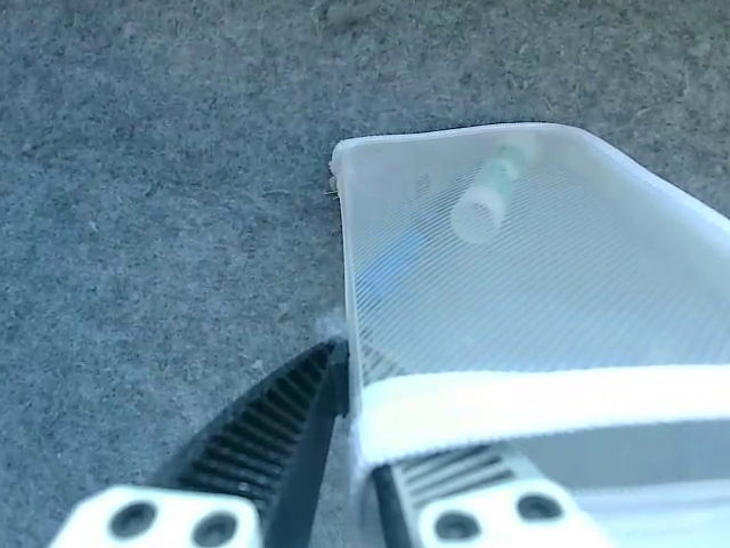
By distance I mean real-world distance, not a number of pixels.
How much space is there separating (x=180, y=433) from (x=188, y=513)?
11.21 inches

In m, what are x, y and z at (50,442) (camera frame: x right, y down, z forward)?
(-0.202, 0.110, 0.334)

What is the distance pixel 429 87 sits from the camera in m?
0.34

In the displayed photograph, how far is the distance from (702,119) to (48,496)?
1.548 feet

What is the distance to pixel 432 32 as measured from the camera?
1.069 feet

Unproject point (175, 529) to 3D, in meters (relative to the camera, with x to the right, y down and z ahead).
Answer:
(-0.026, 0.035, 0.071)

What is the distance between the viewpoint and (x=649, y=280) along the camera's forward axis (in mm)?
255

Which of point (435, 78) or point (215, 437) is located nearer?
point (215, 437)

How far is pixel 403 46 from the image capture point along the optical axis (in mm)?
335

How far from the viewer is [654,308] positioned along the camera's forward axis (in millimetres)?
254

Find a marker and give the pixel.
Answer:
(485,200)

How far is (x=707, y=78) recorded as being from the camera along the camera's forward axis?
1.042 feet

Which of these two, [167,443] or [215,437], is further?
[167,443]

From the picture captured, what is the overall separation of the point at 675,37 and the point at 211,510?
1.211 feet

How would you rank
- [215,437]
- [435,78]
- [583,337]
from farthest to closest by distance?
1. [435,78]
2. [583,337]
3. [215,437]

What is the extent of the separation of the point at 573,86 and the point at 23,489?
16.93 inches

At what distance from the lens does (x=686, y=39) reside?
12.44 inches

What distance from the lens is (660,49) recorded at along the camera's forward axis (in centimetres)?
31.9
